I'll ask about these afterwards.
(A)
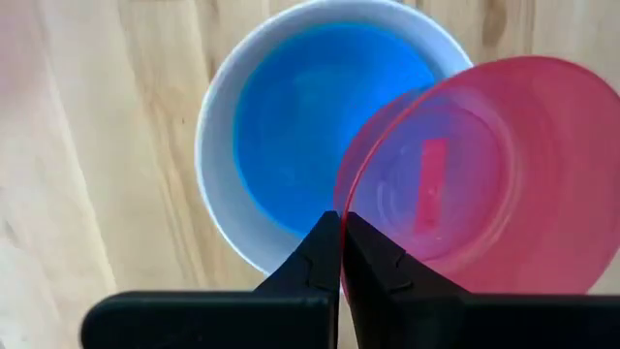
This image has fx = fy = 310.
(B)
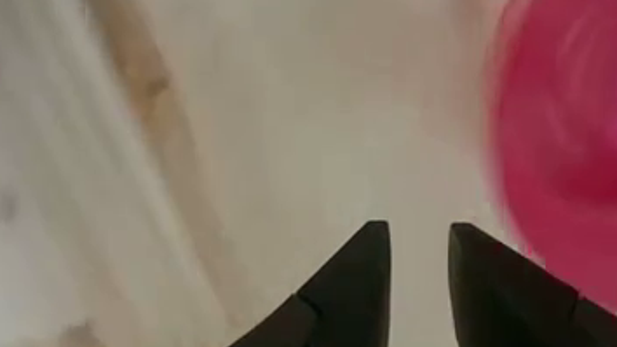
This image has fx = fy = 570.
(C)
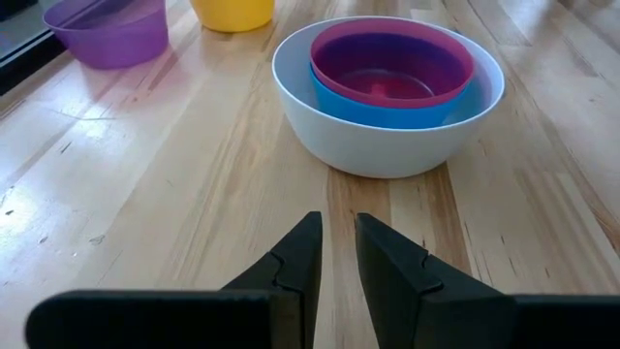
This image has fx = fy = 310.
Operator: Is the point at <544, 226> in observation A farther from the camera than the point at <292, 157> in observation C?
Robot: No.
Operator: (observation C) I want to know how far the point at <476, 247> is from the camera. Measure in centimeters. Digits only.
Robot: 18.8
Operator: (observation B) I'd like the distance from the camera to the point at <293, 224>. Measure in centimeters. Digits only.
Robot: 18.9
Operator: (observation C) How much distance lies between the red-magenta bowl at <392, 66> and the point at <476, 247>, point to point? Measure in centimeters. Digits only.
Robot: 17.5
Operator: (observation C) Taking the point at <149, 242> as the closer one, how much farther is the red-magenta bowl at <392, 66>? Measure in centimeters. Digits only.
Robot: 9.2
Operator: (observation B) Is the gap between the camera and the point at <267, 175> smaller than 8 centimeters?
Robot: No.
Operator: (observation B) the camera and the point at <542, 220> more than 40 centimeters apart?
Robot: No.
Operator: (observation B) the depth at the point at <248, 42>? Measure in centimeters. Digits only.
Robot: 16.9
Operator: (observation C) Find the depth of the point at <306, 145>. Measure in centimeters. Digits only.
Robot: 23.1
